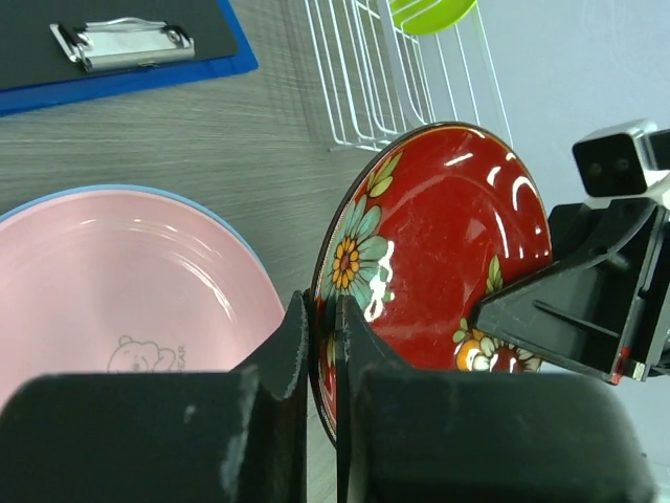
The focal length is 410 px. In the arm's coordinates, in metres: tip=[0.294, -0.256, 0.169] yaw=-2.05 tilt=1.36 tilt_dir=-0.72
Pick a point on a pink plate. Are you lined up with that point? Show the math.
Pink plate: pixel (121, 280)
Spot straight below the gripper: (146, 344)
Offset right in the image ≈ -0.021 m
Offset up in the image ≈ 0.033 m
Image right, in the arm's axes = (cos(yaw), sin(yaw)) = (cos(-2.05), sin(-2.05)) = (-0.461, -0.887)
Image up, in the arm's axes = (-sin(yaw), cos(yaw)) = (0.887, -0.461)
Move = offset right * image right + offset up * image up = -0.021 * (-0.461, -0.887) + 0.033 * (0.887, -0.461) = (0.039, 0.003) m
New position = tip + move = (0.294, -0.256) + (0.039, 0.003) = (0.333, -0.253) m
Distance to move = sqrt(0.039^2 + 0.003^2) = 0.039 m
Lined up (within 0.02 m)? 0.039 >= 0.02, so no
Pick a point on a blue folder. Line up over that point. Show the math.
Blue folder: pixel (19, 100)
Spot straight below the gripper: (146, 344)
Offset right in the image ≈ -0.089 m
Offset up in the image ≈ 0.117 m
Image right, in the arm's axes = (cos(yaw), sin(yaw)) = (cos(-2.05), sin(-2.05)) = (-0.461, -0.887)
Image up, in the arm's axes = (-sin(yaw), cos(yaw)) = (0.887, -0.461)
Move = offset right * image right + offset up * image up = -0.089 * (-0.461, -0.887) + 0.117 * (0.887, -0.461) = (0.145, 0.025) m
New position = tip + move = (0.294, -0.256) + (0.145, 0.025) = (0.439, -0.231) m
Distance to move = sqrt(0.145^2 + 0.025^2) = 0.147 m
Lined up before the move (within 0.02 m)? 0.147 >= 0.02, so no
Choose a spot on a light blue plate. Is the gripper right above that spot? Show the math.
Light blue plate: pixel (194, 204)
Spot straight below the gripper: (146, 344)
Offset right in the image ≈ 0.006 m
Offset up in the image ≈ 0.086 m
Image right, in the arm's axes = (cos(yaw), sin(yaw)) = (cos(-2.05), sin(-2.05)) = (-0.461, -0.887)
Image up, in the arm's axes = (-sin(yaw), cos(yaw)) = (0.887, -0.461)
Move = offset right * image right + offset up * image up = 0.006 * (-0.461, -0.887) + 0.086 * (0.887, -0.461) = (0.074, -0.045) m
New position = tip + move = (0.294, -0.256) + (0.074, -0.045) = (0.368, -0.301) m
Distance to move = sqrt(0.074^2 + (-0.045)^2) = 0.087 m
Lined up (within 0.02 m)? 0.087 >= 0.02, so no
